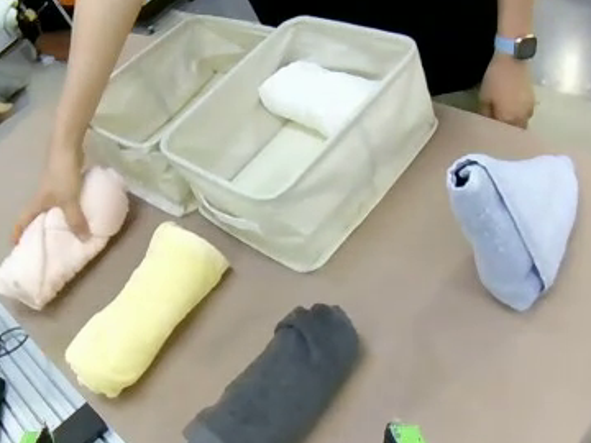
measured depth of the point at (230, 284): 71.8cm
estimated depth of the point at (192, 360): 66.5cm
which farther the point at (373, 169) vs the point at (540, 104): The point at (540, 104)
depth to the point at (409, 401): 55.7cm
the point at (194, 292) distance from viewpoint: 68.3cm
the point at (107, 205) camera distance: 79.9cm
